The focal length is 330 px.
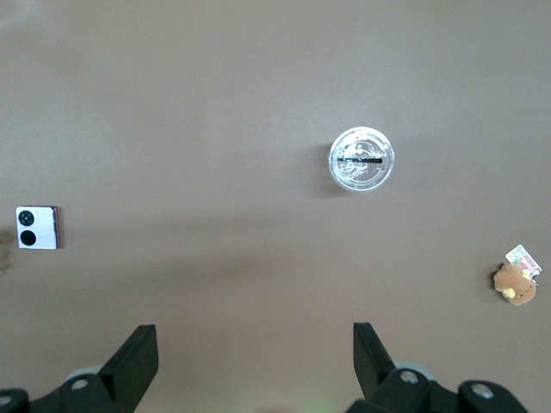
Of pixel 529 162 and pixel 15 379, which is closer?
pixel 529 162

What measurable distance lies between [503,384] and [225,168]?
0.722m

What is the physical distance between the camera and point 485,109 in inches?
24.21

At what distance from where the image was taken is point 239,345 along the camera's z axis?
0.693m

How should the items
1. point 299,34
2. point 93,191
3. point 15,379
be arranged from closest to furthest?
point 299,34 → point 93,191 → point 15,379

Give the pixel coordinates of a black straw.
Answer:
(361, 160)

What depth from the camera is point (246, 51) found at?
616mm

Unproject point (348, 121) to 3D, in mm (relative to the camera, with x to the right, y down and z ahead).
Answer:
(133, -162, 627)

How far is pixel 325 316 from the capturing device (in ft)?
2.226

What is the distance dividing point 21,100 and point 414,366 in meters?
0.953

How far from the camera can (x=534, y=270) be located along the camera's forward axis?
65.1cm

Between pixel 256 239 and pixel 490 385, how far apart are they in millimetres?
576

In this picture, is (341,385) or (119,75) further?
(341,385)

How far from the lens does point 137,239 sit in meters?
0.671

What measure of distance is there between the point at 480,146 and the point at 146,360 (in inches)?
26.73

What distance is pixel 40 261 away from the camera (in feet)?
2.244

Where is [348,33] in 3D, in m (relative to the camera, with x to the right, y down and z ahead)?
(0.129, -0.320, 0.605)

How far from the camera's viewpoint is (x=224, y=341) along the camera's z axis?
2.274ft
